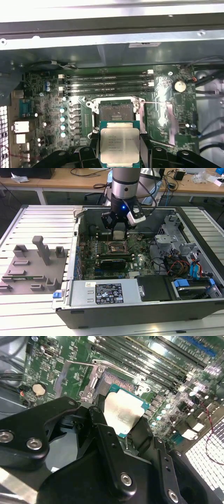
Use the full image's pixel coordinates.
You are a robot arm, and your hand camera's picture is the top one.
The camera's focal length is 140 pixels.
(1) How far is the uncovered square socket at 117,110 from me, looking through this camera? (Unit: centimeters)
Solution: 24.1 centimeters.
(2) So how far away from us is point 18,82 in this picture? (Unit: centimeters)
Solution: 19.6 centimeters.
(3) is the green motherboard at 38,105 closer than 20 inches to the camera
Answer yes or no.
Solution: Yes.
